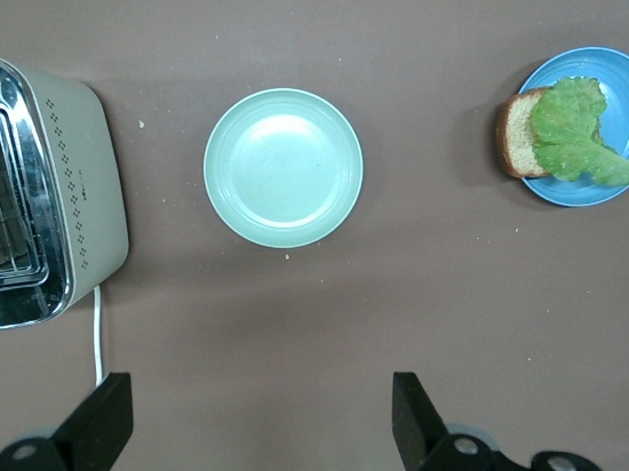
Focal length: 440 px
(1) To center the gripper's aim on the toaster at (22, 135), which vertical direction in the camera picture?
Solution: up
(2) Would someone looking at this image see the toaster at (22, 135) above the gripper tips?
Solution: yes
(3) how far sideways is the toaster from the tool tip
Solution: left: 226 millimetres
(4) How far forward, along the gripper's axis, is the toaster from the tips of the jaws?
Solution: about 230 millimetres
